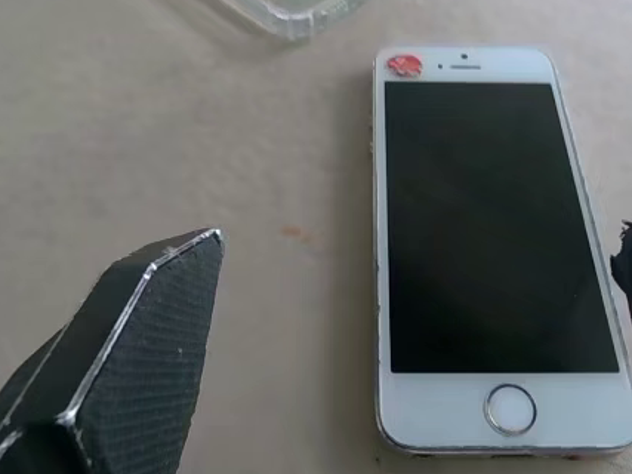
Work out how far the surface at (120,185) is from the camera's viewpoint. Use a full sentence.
The image puts the surface at (120,185) at a depth of 164 millimetres.
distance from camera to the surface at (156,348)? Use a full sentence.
The distance from the camera to the surface at (156,348) is 75 millimetres.
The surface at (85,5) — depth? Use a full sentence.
The surface at (85,5) sits 206 millimetres from the camera.
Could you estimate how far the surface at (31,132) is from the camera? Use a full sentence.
The distance from the camera to the surface at (31,132) is 176 millimetres.
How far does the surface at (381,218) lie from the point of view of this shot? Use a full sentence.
The surface at (381,218) appears at a camera distance of 147 millimetres.
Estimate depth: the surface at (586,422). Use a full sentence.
The camera's distance to the surface at (586,422) comes out to 119 millimetres.
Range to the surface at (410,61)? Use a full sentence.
Measured from the camera, the surface at (410,61) is 176 millimetres away.
